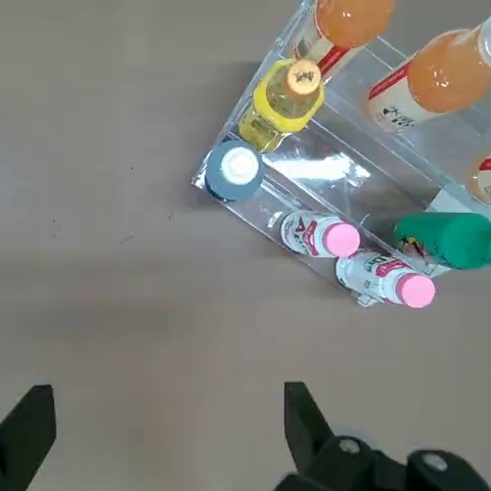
At what distance from the camera does the green bottle at <460, 240> appear? Roughly is fine.

about 17 in

At what distance from the camera does the cap at <414, 288> appear? Roughly is fine.

about 18 in

Looking at the wrist feed, should the fingers be moved up or down to point at the green bottle at <460, 240>?

up

